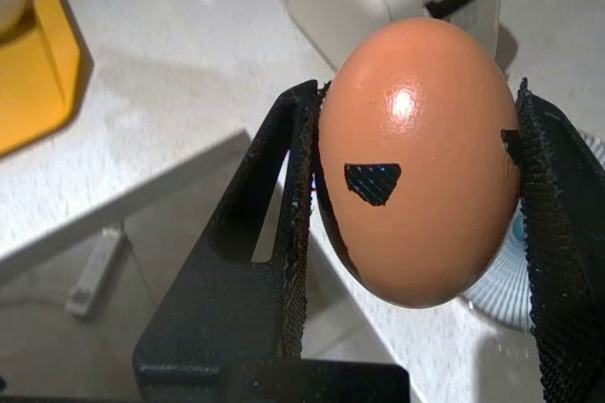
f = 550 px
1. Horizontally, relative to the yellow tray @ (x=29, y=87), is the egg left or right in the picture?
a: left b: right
b
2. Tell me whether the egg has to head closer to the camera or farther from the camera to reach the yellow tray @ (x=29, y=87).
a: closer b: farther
b
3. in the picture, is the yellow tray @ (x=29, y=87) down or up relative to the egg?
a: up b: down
a
